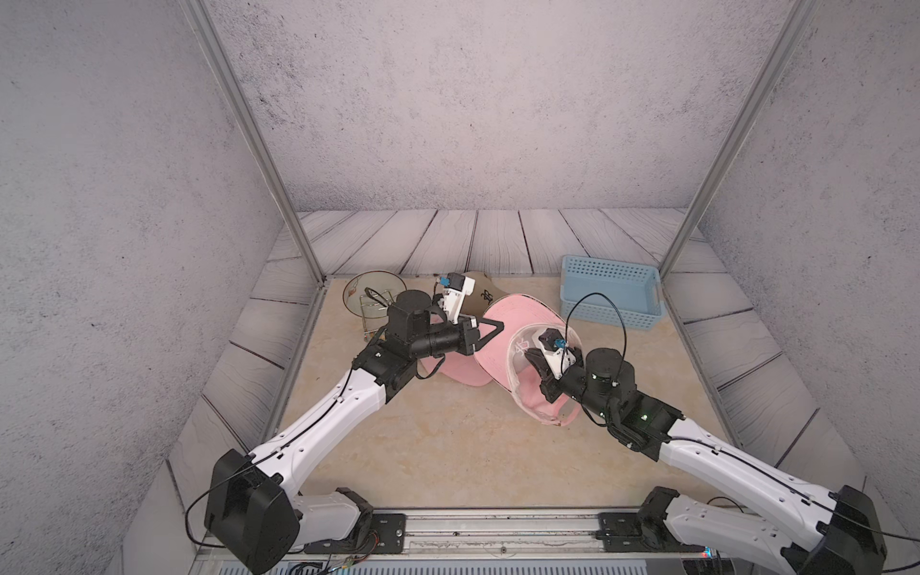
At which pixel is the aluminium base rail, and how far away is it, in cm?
(386, 541), 73.3 cm
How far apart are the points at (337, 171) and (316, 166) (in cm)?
5.5
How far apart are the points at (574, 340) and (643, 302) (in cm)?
54.0
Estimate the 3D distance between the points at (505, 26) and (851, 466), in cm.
106.0
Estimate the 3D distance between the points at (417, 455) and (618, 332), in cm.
67.1
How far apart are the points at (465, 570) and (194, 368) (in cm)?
66.1
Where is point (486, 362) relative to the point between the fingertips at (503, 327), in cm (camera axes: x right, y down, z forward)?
-3.3, 6.6, -1.0
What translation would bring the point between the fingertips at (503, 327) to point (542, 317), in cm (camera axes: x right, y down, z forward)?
7.5, -2.0, -0.3
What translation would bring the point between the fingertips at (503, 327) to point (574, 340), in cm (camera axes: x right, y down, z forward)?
14.6, 2.8, 3.2
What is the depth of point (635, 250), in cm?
119.5
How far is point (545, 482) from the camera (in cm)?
81.6
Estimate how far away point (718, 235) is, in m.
0.995
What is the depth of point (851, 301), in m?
0.645
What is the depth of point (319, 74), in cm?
81.1
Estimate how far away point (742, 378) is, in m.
0.913
